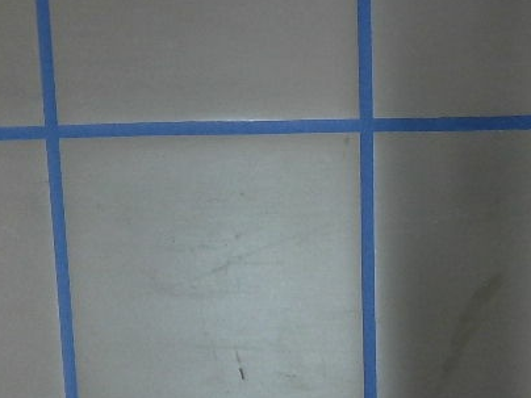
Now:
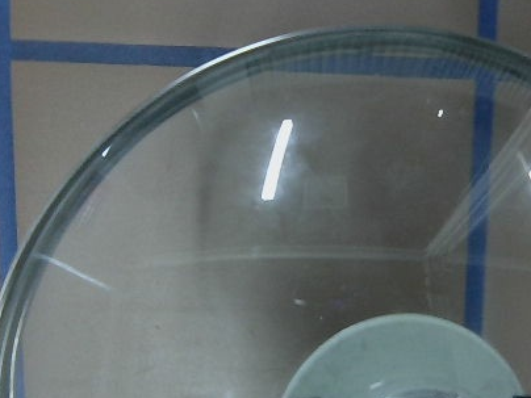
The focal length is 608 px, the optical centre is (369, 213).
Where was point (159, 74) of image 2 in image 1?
out of view
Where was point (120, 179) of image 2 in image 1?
out of view
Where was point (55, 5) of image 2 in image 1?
out of view
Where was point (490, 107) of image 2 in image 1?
out of view
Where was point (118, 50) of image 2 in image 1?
out of view
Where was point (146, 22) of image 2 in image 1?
out of view
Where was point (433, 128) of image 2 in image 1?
out of view
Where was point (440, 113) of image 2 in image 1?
out of view
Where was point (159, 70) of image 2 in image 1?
out of view
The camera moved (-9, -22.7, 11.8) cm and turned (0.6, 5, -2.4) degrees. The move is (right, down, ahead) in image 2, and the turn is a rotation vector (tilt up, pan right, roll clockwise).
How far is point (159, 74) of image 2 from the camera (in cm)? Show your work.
Same point in image 1: out of view, so can't triangulate
Depth by eye ≈ 29.8 cm
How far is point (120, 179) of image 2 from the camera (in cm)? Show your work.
Same point in image 1: out of view, so can't triangulate
Depth by eye ≈ 27.3 cm
